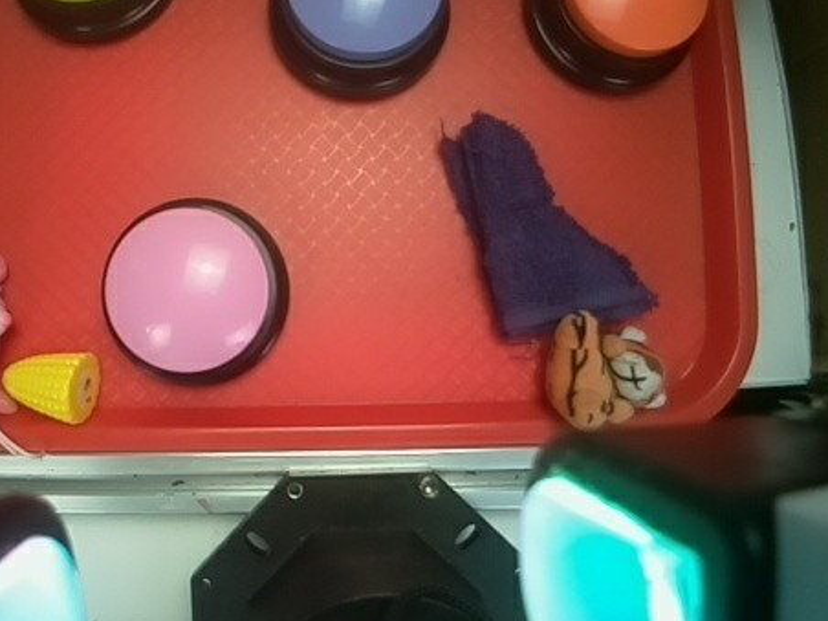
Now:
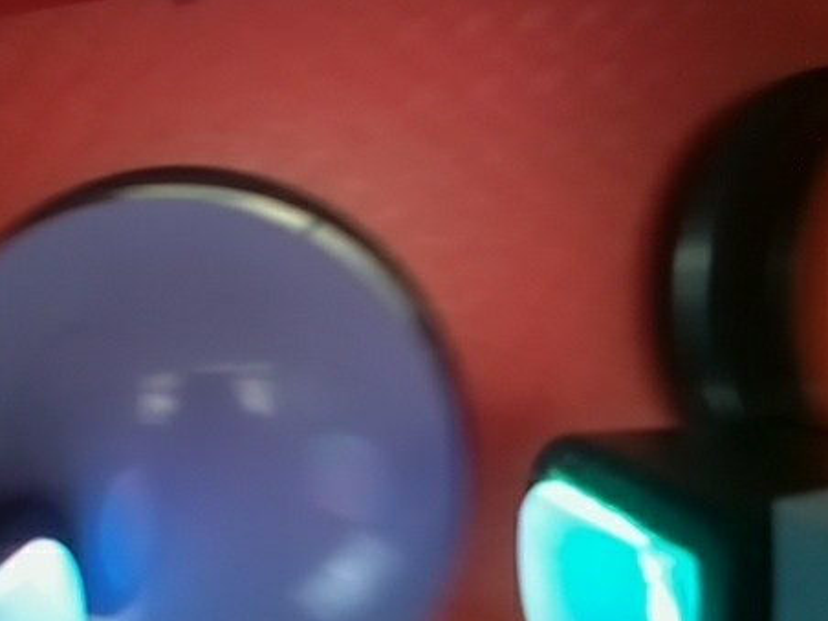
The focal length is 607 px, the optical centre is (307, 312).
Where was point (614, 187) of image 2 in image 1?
out of view
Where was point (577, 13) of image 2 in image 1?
out of view
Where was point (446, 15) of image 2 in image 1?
out of view
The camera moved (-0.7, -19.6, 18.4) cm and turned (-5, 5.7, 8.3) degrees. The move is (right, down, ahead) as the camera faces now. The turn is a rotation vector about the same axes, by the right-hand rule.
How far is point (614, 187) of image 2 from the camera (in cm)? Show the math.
Same point in image 1: out of view, so can't triangulate
Depth by eye ≈ 11.2 cm
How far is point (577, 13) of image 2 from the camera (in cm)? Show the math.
Same point in image 1: out of view, so can't triangulate
Depth by eye ≈ 11.1 cm
